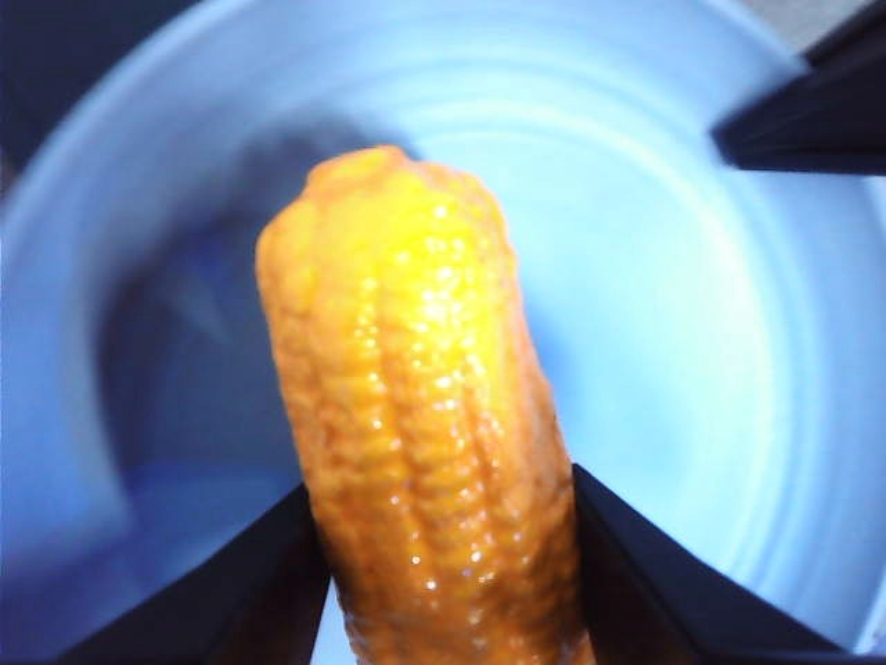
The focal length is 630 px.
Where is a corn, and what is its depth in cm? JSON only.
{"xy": [422, 473], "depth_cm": 9.1}
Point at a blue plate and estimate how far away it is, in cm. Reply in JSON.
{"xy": [720, 348], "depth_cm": 17.8}
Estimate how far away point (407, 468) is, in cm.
9.2
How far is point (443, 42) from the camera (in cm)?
14.1
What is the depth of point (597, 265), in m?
0.169
